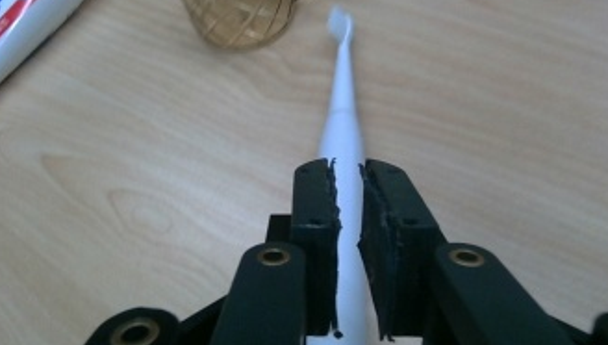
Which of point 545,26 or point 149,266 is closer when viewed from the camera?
point 149,266

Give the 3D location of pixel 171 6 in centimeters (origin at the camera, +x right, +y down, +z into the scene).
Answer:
(-9.8, -12.3, 29.8)

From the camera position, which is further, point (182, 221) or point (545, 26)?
point (545, 26)

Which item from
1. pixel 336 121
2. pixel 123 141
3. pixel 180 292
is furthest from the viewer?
pixel 123 141

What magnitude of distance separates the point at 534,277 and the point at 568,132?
0.269 feet

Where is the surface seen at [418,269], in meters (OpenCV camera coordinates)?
(0.022, 0.018, 0.076)

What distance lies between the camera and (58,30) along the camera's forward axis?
30.1 cm

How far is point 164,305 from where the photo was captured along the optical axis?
0.187 metres

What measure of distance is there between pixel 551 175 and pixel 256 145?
15.1cm

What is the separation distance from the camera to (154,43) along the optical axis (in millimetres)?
279

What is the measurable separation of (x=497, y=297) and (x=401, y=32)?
225 mm

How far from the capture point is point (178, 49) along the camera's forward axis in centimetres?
27.3

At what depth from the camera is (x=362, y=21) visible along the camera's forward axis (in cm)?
26.5

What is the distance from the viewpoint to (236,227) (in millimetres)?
202

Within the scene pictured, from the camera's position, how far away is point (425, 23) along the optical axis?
256mm

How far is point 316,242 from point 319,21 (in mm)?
225

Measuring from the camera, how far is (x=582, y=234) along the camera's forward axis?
17.8cm

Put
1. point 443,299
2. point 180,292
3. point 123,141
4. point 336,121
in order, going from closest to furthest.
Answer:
point 443,299
point 180,292
point 336,121
point 123,141

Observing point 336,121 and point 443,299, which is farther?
point 336,121

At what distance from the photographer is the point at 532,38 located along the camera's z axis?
23.8 cm

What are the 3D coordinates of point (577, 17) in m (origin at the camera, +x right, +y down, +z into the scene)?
(0.169, -0.096, 0.242)

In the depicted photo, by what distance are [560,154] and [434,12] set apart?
122 mm

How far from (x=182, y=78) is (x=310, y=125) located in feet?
0.307
